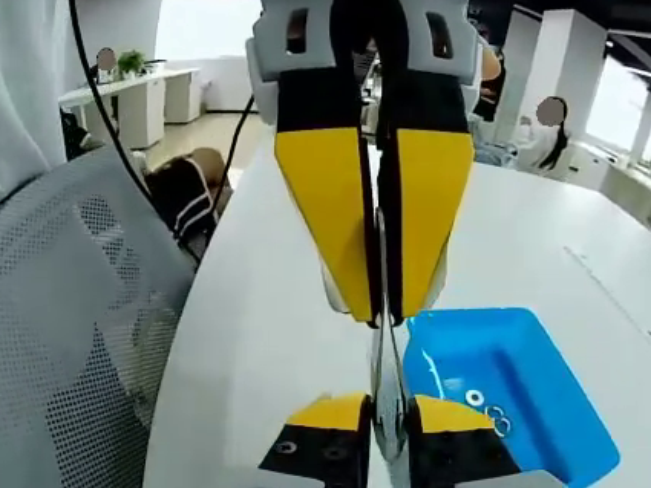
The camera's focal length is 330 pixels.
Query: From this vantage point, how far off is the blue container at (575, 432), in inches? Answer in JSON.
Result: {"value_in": 6.2}
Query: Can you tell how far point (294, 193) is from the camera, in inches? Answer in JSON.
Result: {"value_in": 3.0}
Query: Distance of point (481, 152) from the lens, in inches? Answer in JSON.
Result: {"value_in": 83.4}
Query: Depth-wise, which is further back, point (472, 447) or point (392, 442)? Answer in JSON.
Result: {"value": "point (392, 442)"}
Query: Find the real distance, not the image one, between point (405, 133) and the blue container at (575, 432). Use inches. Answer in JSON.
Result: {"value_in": 9.8}
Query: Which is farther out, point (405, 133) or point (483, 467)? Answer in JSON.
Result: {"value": "point (405, 133)"}
